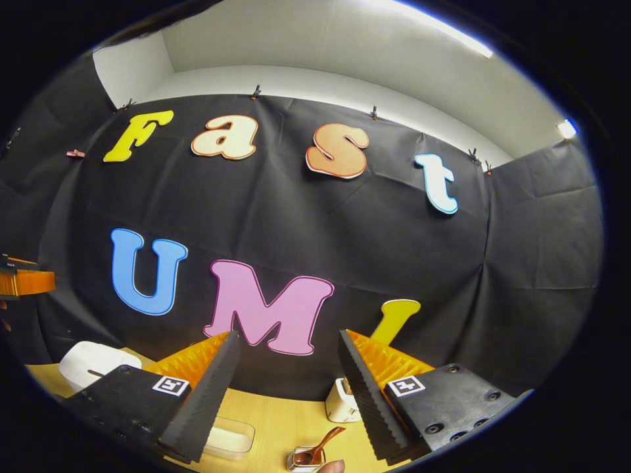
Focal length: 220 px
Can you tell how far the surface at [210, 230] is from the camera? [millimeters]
That's 562 millimeters.
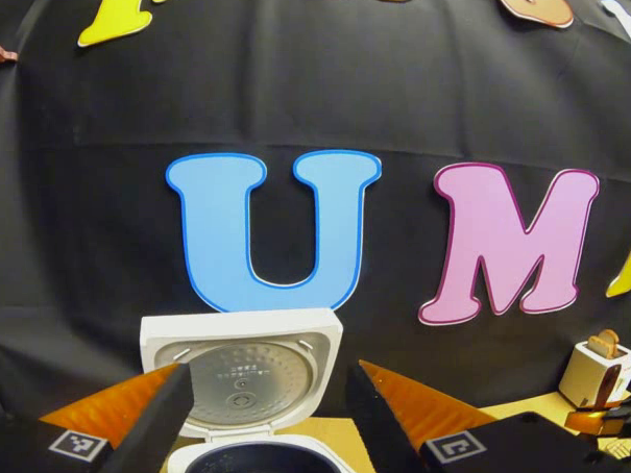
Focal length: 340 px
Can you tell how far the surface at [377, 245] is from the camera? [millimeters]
That's 509 millimeters.
